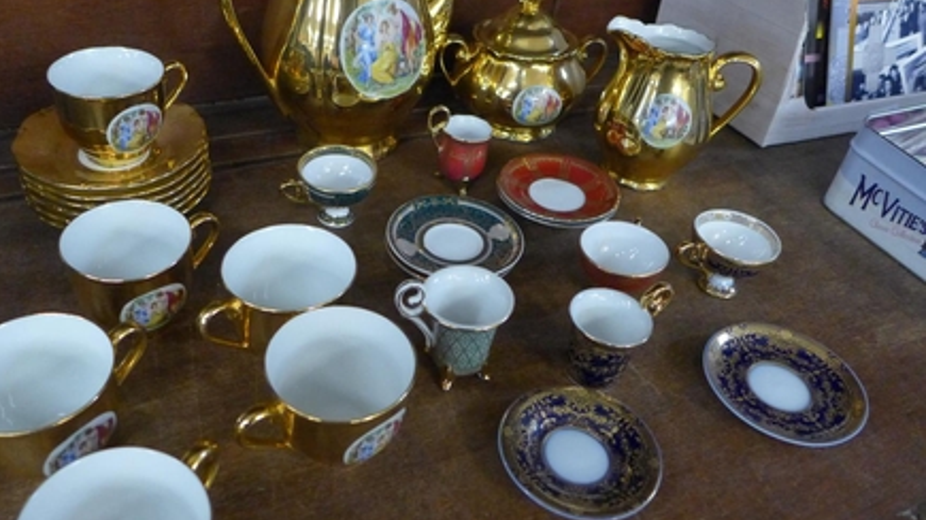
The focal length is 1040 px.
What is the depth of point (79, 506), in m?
0.544
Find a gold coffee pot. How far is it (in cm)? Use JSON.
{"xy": [350, 9], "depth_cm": 71.6}
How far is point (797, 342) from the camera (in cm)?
67.7
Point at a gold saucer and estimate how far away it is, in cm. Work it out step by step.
Position in the image: (96, 188)
Edges: (20, 173), (209, 163)
Size in the image = √((209 − 20)² + (173 − 163)²) = 189 px
True size ≈ 12.8 cm
Depth = focal length × true size ÷ size in the image = 1040 × 12.8 ÷ 189 = 70.4 cm
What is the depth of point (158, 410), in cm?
60.3
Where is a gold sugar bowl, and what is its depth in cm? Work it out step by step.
Position in the image: (522, 69)
Edges: (463, 99), (599, 37)
Size in the image = √((599 − 463)² + (99 − 37)²) = 149 px
True size ≈ 11.7 cm
Depth = focal length × true size ÷ size in the image = 1040 × 11.7 ÷ 149 = 81.7 cm
